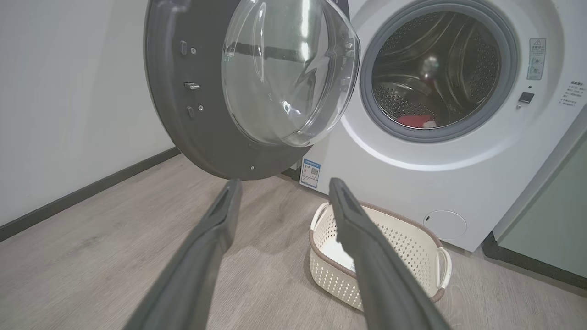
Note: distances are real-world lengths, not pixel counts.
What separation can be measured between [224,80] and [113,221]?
0.684m

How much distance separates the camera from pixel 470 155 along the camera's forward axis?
0.556 m

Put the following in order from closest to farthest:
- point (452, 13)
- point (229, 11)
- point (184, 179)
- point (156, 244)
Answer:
point (229, 11)
point (452, 13)
point (156, 244)
point (184, 179)

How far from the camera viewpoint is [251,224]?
0.744 metres

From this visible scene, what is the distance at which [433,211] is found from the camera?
2.175 feet

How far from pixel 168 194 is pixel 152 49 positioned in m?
0.705

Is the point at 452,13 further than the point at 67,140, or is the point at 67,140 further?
the point at 67,140

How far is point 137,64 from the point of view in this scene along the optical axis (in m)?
0.803

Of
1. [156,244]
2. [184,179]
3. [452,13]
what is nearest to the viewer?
[452,13]

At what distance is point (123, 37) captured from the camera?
2.397 feet

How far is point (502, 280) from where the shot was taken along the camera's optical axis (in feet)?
2.010

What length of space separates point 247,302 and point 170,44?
21.66 inches

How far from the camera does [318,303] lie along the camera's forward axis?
53.5cm

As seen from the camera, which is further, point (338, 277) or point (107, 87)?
point (107, 87)

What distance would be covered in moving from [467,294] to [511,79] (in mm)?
547

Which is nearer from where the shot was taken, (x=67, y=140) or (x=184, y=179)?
(x=67, y=140)

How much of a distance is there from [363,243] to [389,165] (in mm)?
655

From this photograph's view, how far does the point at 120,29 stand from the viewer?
2.347 feet

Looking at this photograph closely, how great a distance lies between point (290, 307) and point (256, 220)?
0.985 ft

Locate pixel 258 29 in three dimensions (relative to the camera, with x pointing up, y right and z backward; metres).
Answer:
(0.193, -0.050, -0.327)

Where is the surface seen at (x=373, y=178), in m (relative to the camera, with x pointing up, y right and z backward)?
(-0.060, 0.258, -0.712)

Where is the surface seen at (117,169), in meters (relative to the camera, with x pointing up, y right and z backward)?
(-0.040, -0.699, -0.872)

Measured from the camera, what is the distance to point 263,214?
0.788 meters
